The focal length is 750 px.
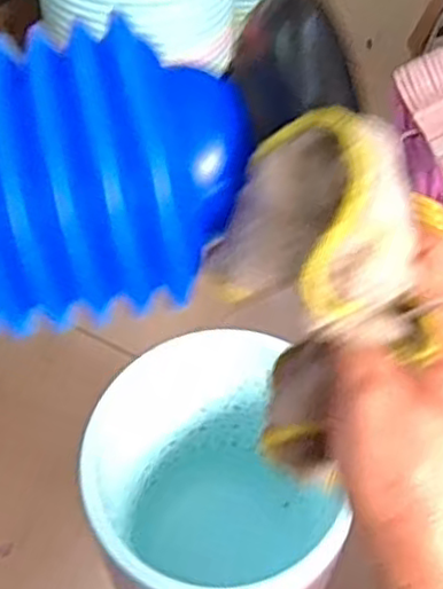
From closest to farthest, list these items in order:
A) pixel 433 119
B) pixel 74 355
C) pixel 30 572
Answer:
pixel 433 119 < pixel 30 572 < pixel 74 355

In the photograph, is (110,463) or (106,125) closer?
(106,125)

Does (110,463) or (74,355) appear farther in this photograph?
(74,355)

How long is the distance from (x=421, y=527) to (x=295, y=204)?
0.122m

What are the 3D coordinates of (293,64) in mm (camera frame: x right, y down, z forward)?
(29, -93, 294)

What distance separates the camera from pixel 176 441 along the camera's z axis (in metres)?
0.795

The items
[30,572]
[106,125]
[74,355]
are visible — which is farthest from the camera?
[74,355]

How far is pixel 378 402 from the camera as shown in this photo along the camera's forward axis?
278 mm

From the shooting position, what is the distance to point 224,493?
84.5 cm

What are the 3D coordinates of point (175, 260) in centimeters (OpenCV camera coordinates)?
(-1.7, -1.3, 28.6)

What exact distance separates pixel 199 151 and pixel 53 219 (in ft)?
0.211

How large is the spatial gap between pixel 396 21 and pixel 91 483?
1.245 m

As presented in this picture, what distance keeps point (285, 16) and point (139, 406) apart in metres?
0.479

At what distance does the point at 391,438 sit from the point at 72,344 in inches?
34.81

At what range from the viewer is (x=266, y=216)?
10.88 inches

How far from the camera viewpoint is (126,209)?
26.6cm

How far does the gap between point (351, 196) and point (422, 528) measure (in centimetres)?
12.1

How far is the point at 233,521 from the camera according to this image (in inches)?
33.02

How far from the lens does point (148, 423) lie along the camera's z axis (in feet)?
2.450

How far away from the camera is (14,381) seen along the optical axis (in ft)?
3.486

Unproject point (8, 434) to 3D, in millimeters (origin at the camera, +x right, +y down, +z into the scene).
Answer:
(-270, 176, 1018)

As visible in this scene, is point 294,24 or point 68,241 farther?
point 294,24

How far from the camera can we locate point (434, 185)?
31.33 inches
